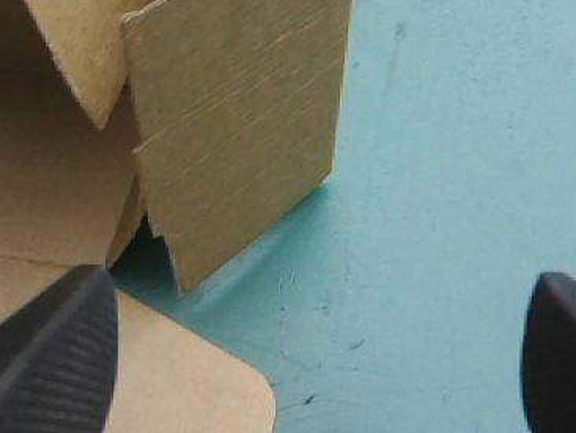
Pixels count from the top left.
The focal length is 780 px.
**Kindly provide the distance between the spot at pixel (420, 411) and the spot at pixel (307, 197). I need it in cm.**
11.7 cm

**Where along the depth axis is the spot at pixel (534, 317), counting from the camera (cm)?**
11.8 cm

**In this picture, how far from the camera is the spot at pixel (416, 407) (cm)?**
36.8 cm

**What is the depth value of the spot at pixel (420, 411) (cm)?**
36.7 cm

